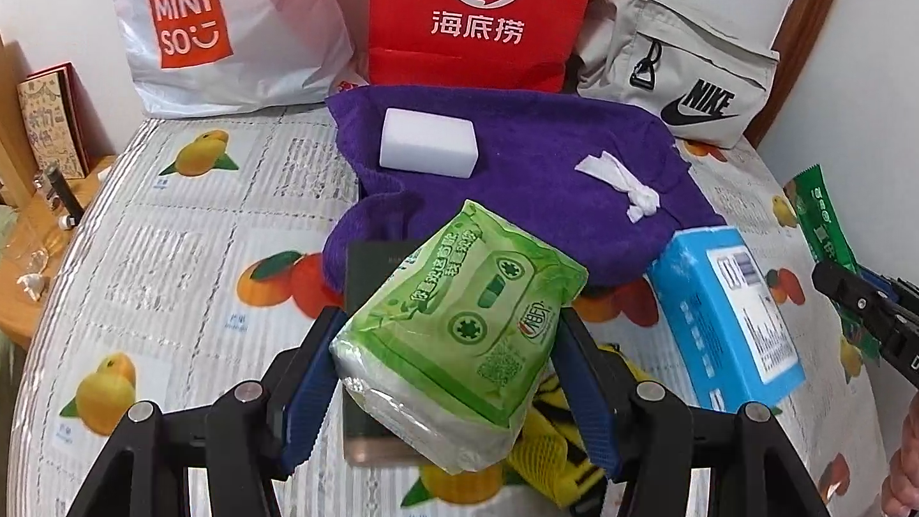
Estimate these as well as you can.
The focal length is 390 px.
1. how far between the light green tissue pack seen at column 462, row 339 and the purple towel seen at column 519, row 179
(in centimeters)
Close to 27.4 cm.
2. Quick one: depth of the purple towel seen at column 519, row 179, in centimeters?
Roughly 35.7 cm.
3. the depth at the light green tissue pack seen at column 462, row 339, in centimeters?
Looks like 9.8 cm.
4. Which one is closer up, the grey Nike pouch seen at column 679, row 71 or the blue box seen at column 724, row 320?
It's the blue box.
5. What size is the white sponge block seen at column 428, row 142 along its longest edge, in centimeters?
Probably 8.2 cm.
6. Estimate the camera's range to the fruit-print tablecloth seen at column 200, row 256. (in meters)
Depth: 0.257 m.
